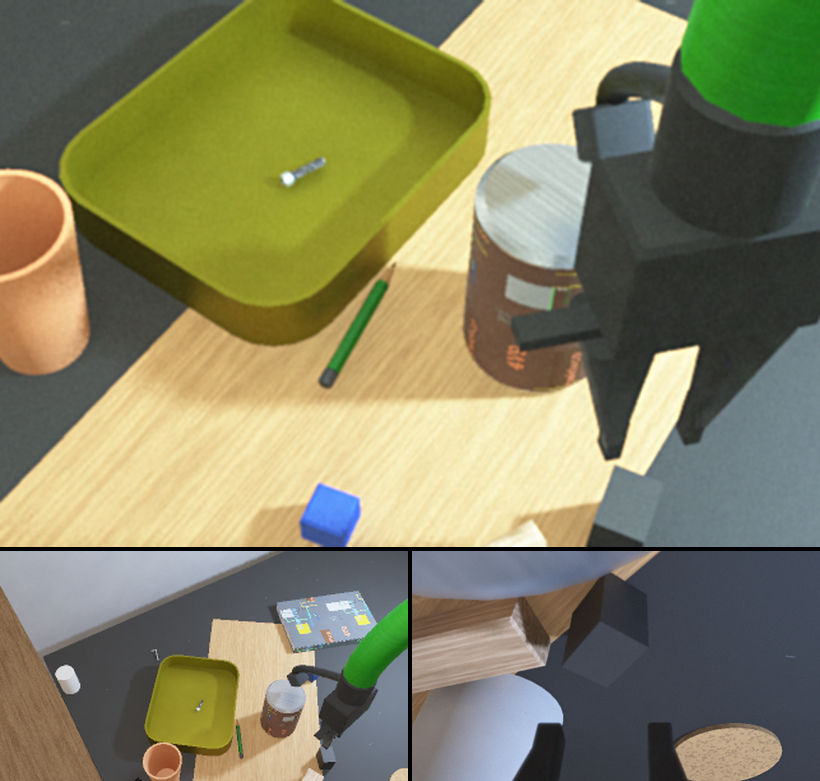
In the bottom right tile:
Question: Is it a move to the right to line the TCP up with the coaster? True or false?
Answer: true

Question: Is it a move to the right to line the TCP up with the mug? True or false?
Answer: false

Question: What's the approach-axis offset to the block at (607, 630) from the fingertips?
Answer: roughly 40 millimeters

